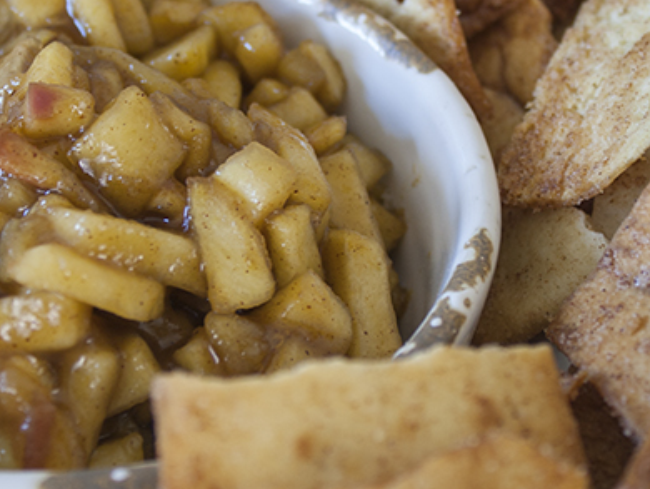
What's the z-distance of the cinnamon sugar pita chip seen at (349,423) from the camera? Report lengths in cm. 16.8
